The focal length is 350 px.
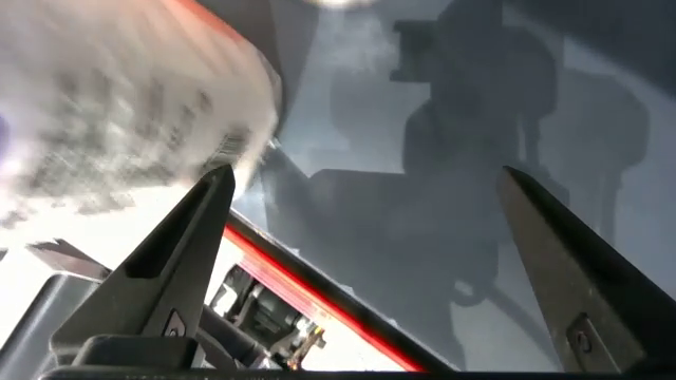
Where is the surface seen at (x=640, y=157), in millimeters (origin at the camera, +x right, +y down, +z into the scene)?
(112, -12, 125)

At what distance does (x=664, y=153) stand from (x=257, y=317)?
0.971 m

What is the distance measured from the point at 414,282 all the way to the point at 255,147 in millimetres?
86

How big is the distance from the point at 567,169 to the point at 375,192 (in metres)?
0.073

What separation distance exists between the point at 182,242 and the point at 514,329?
0.419ft

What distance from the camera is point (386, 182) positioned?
0.143m

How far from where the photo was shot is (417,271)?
0.142 m

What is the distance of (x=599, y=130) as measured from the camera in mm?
127

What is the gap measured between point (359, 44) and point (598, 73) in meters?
0.090

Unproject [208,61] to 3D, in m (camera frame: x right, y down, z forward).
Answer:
(-0.038, -0.038, 0.102)

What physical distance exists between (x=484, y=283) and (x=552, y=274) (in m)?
0.050

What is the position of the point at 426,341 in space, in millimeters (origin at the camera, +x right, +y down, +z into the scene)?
(37, 63, 143)

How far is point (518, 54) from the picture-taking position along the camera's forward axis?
0.430 feet

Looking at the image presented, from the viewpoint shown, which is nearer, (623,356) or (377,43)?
(623,356)

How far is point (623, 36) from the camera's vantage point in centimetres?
12.4

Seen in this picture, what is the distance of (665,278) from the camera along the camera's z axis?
4.96 inches

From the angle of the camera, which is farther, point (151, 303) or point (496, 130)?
point (496, 130)

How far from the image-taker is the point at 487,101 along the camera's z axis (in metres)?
0.134

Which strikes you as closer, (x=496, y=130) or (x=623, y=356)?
(x=623, y=356)

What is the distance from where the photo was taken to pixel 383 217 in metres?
0.144

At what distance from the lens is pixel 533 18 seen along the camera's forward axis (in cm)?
12.9
